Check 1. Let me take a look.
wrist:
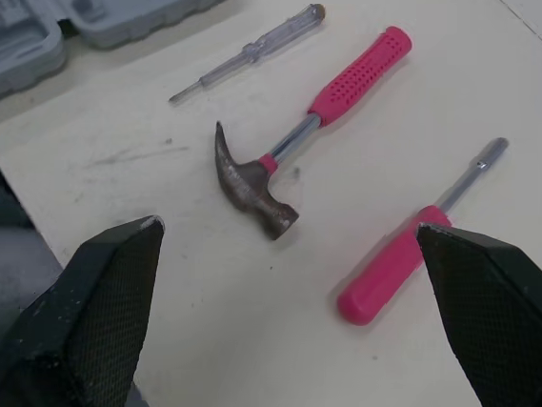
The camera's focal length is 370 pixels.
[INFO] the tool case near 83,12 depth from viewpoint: 22.9 cm
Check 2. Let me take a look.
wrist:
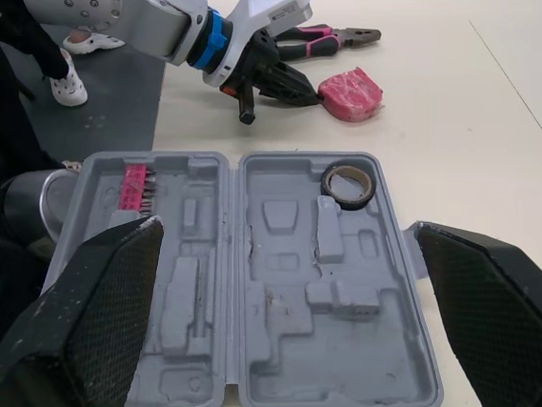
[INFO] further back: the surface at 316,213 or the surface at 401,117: The surface at 401,117
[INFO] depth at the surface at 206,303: 24.2 cm
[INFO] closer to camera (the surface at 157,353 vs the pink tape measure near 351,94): The surface at 157,353
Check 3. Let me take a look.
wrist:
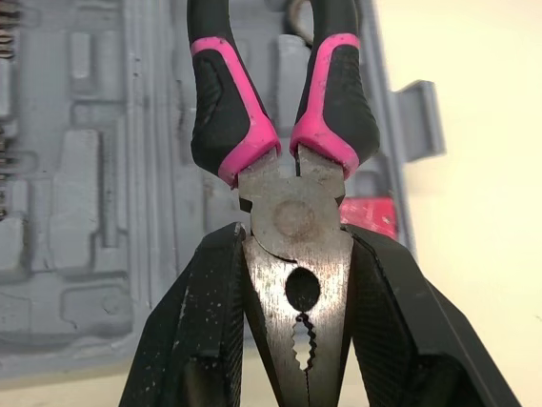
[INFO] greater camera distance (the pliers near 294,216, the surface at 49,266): The surface at 49,266
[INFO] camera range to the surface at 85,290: 15.8 cm
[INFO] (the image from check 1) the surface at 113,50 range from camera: 23.5 cm
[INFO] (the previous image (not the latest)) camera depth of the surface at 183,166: 31.9 cm
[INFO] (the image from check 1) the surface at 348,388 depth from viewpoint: 18.9 cm
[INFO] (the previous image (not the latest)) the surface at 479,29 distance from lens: 47.4 cm
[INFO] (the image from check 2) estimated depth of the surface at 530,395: 6.1 cm
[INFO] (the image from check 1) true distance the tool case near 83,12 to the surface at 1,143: 9.6 cm
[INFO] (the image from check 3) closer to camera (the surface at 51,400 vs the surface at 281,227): The surface at 281,227
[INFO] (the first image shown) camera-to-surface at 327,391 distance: 18.7 cm
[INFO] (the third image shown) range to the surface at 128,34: 17.8 cm
